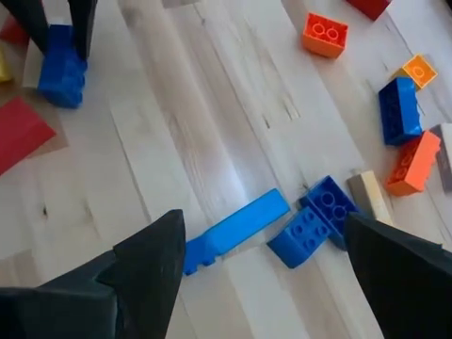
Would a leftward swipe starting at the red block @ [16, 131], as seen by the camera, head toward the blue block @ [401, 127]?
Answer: no
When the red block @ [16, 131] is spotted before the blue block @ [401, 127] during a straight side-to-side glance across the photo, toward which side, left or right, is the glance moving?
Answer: right
